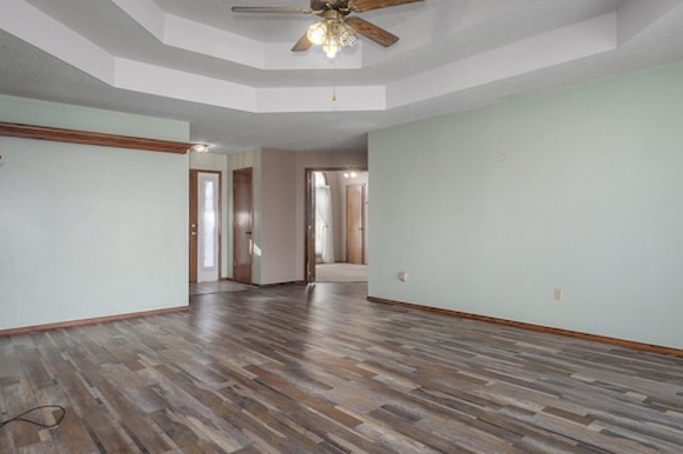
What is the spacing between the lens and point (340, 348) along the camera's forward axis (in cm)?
402

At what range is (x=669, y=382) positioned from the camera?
9.99 ft

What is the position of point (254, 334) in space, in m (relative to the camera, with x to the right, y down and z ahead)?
(-0.91, 1.14, 4.55)

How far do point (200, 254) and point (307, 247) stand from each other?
2.20 m

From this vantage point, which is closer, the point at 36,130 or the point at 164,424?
the point at 164,424

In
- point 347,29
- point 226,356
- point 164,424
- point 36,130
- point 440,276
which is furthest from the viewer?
point 440,276

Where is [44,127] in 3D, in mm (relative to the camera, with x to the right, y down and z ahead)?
(-3225, -1090, 4723)

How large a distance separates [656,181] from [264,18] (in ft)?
12.9

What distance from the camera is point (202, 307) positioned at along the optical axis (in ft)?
20.1

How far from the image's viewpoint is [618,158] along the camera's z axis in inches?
157

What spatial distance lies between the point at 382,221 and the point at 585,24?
144 inches

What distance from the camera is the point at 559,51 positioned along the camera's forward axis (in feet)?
12.0

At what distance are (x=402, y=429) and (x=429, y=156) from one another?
4.03 m

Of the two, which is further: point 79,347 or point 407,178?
point 407,178

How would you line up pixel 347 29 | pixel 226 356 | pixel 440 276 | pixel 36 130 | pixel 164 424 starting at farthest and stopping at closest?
pixel 440 276 → pixel 36 130 → pixel 226 356 → pixel 347 29 → pixel 164 424

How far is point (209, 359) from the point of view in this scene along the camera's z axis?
3.72m

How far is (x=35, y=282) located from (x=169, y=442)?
351 centimetres

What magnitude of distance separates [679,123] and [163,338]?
5.33m

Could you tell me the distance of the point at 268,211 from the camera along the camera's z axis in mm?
8067

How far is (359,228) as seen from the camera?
1226 cm

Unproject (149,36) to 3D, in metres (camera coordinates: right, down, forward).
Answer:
(-1.72, -1.72, 3.84)

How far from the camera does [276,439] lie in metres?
2.34

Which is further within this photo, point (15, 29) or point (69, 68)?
point (69, 68)
